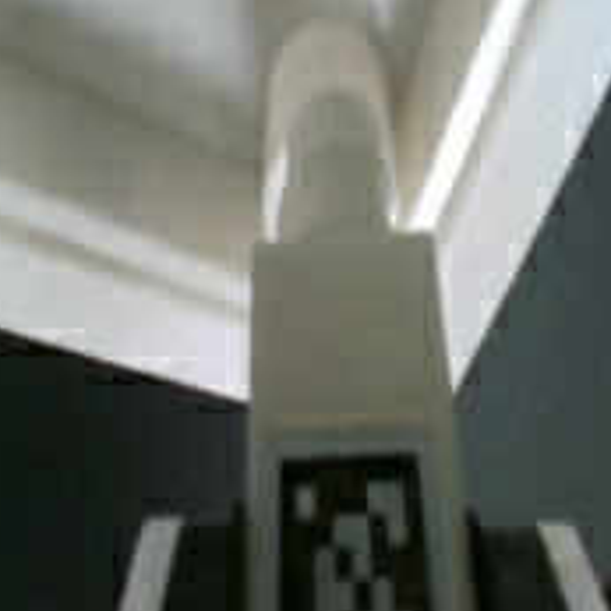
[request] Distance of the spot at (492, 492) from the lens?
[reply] About 0.246 m
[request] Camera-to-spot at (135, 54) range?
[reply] About 0.148 m
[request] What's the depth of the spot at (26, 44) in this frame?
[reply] About 0.147 m
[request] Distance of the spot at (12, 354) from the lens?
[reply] About 0.205 m
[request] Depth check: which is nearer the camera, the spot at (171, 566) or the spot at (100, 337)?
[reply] The spot at (171, 566)
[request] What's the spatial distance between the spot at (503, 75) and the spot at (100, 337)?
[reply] About 0.111 m
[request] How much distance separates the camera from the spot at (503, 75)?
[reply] About 0.122 m
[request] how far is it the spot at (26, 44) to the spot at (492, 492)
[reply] About 0.203 m
